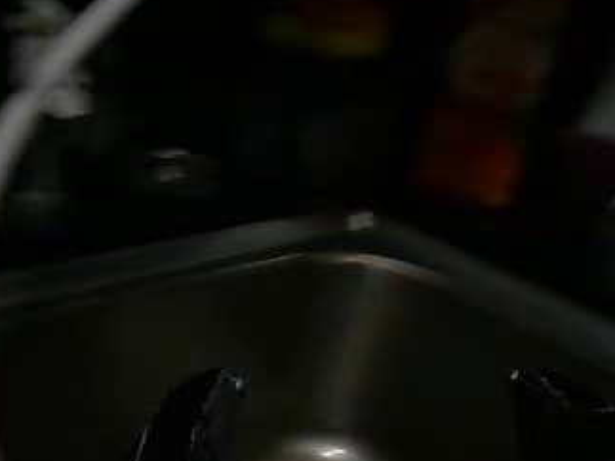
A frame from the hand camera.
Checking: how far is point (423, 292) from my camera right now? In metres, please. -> 0.574 metres
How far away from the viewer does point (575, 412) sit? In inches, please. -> 3.5 inches
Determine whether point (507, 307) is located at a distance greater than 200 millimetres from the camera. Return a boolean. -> True
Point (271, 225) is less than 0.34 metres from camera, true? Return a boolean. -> False
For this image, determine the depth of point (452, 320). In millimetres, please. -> 558 millimetres
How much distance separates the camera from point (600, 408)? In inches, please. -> 3.6 inches
